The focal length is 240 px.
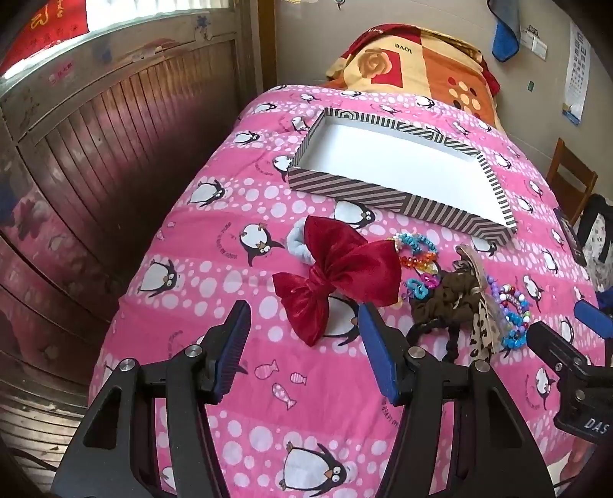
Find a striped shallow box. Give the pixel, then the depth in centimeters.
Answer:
(452, 215), 24.8 centimeters

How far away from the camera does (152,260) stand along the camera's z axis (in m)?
0.237

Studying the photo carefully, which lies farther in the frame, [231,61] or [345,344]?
[231,61]

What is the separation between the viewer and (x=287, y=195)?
296 millimetres

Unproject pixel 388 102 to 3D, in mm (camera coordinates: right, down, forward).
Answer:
(208, -361, 467)

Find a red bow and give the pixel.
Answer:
(337, 272)

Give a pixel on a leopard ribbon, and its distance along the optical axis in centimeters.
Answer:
(448, 299), 19.3 centimeters

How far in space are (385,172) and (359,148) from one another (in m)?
0.072

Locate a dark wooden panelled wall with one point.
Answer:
[95, 153]

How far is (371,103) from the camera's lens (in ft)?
1.534

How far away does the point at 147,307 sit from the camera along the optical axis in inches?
7.84

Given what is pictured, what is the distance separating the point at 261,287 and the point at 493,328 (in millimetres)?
228

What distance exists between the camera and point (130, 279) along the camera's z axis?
1.118 feet

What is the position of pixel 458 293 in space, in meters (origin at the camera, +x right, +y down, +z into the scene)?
(0.154, 0.042, 0.197)

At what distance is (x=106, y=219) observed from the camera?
0.887ft

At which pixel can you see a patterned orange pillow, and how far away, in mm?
[421, 65], 468 mm

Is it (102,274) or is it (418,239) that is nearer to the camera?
(418,239)

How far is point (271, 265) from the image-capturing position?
0.235 metres

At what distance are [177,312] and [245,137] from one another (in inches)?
12.08

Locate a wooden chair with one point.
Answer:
(571, 184)

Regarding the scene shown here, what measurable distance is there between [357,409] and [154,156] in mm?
486

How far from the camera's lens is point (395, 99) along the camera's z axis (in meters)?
0.466

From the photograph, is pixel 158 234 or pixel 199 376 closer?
pixel 199 376
